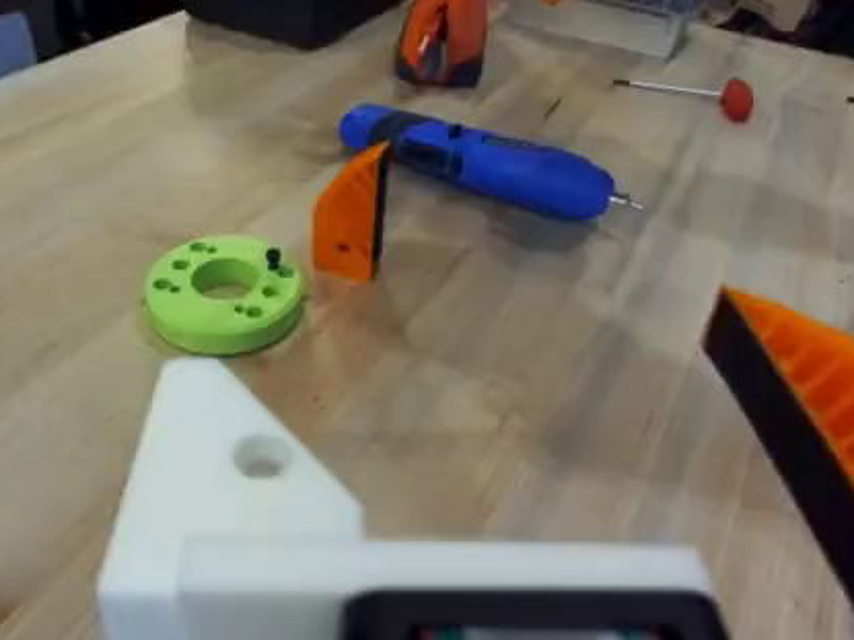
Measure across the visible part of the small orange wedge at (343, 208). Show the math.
Actual span ≈ 4.2 cm
Edge pixels: (314, 205), (383, 213)
Span in the image = √((383 - 314)² + (213 - 205)²) = 69 px
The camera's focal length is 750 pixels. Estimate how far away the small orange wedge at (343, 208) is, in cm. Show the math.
Distance from the camera = focal length × actual span / span in the image = 750 × 4.2 / 69 = 45.7 cm
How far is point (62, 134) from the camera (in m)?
0.58
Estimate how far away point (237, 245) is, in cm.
44.7
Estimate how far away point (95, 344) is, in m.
0.40
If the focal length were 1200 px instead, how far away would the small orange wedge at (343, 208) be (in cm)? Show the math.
Distance from the camera = focal length × actual span / span in the image = 1200 × 4.2 / 69 = 73.0 cm
